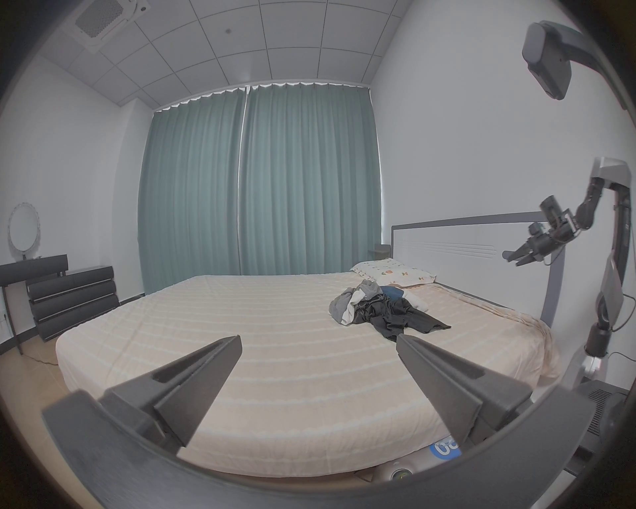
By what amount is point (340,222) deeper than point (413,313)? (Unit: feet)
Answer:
4.3
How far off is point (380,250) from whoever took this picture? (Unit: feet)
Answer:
6.3
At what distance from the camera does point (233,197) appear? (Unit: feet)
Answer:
6.1
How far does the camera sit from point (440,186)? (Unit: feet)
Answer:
3.2
